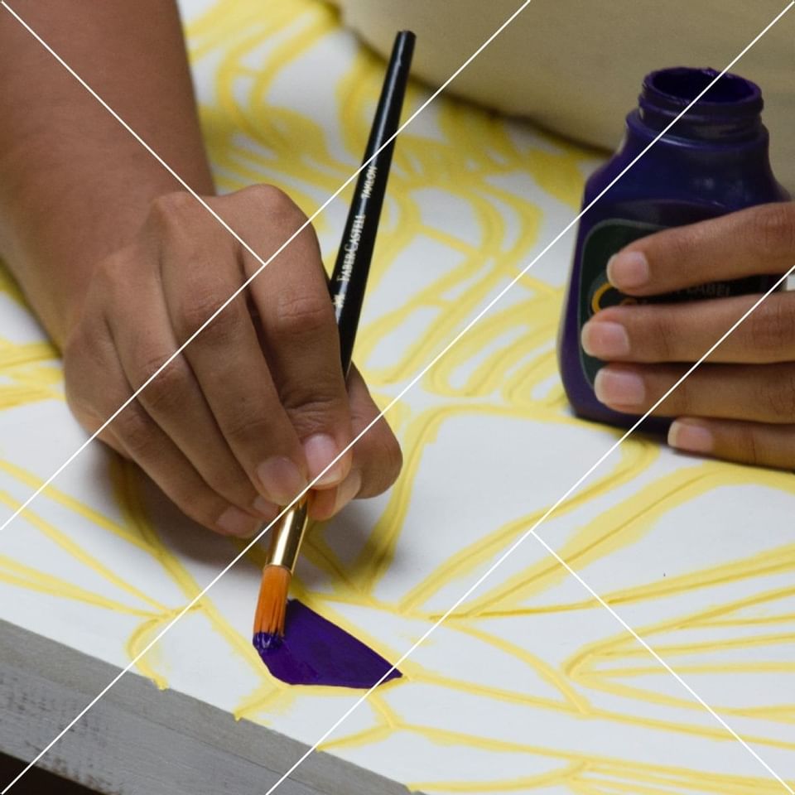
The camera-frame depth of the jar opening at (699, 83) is 55.9cm.
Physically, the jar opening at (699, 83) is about 3.2cm in length.
